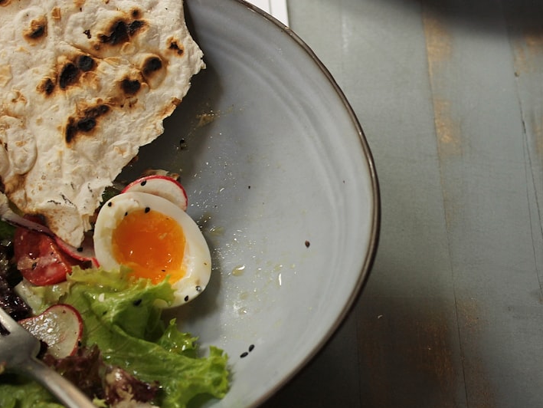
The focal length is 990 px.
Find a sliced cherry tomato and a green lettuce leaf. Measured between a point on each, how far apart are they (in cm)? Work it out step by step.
Sliced cherry tomato: pixel (40, 258), depth ≈ 42.6 cm
Green lettuce leaf: pixel (144, 336), depth ≈ 40.9 cm
Offset in the image plane ≈ 5.8 cm
Depth offset = 42.6 - 40.9 = 1.7 cm
Straight-line distance = sqrt(offset in the image plane^2 + depth offset^2) = sqrt(5.8^2 + 1.7^2) = 6.0 cm
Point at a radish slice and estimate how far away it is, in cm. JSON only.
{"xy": [160, 189], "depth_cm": 44.1}
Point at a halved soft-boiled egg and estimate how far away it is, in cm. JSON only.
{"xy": [153, 242], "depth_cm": 43.6}
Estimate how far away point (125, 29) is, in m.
0.44
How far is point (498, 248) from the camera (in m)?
0.49
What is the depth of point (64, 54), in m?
0.43
